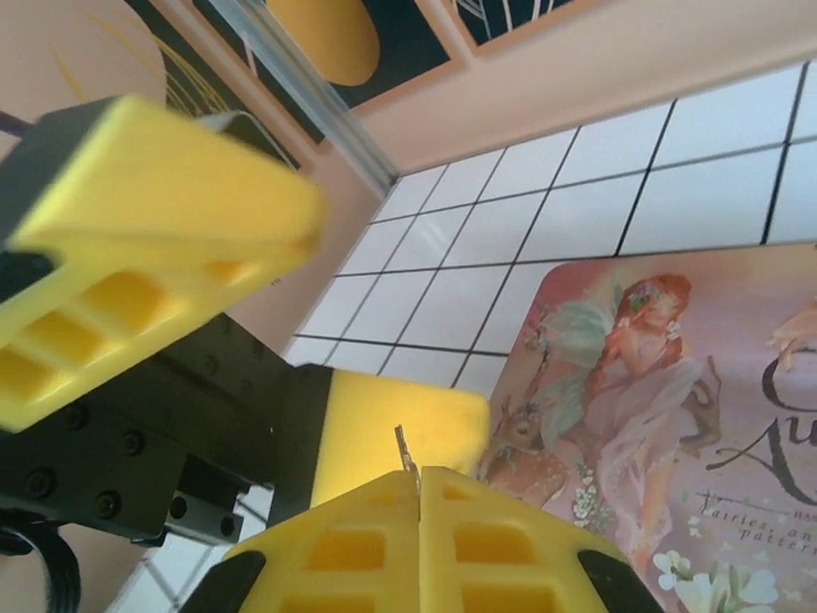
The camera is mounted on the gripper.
Looking at this frame, should the TCP go left to align with the pink illustrated tin box at [664, 383]? Write 1 for yes and 0 for no.
0
By how much should the gripper move forward to bring its tips level with the pink illustrated tin box at [664, 383]? Tell me briefly.
0.113 metres or so.
